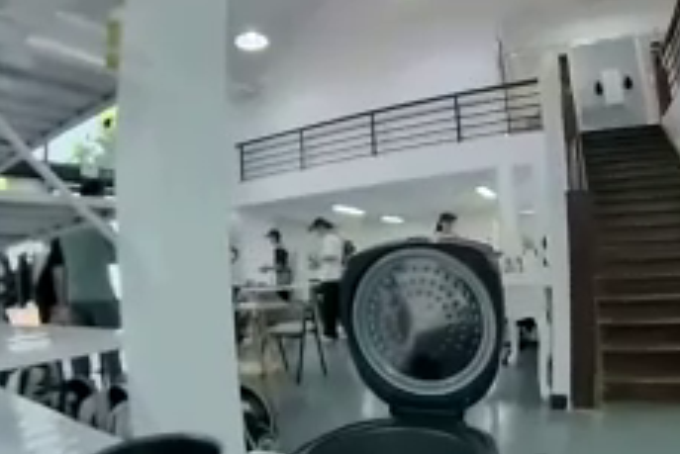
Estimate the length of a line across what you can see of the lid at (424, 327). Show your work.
Actual size ≈ 25.0 cm
Endpoints: (345, 327), (503, 327)
Size in the image = 503 − 345 = 158 px
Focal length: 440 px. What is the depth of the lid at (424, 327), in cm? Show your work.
Depth = focal length × actual size ÷ size in the image = 440 × 25.0 ÷ 158 = 69.6 cm
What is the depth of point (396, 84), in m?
6.43
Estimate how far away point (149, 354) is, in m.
1.12
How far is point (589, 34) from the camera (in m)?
5.41
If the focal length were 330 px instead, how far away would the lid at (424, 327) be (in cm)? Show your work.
Depth = focal length × actual size ÷ size in the image = 330 × 25.0 ÷ 158 = 52.2 cm
